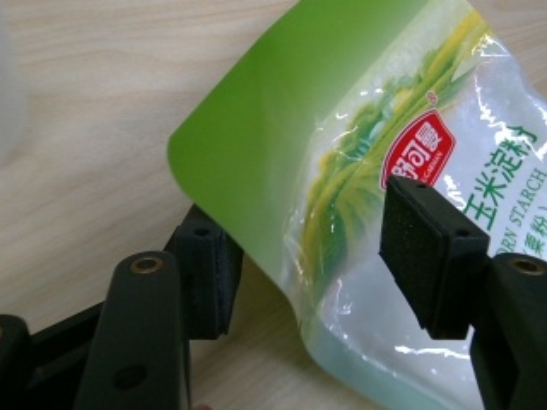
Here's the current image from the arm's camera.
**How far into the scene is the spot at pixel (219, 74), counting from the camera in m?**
0.141 m

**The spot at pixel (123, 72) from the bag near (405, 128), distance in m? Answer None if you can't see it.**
0.100 m

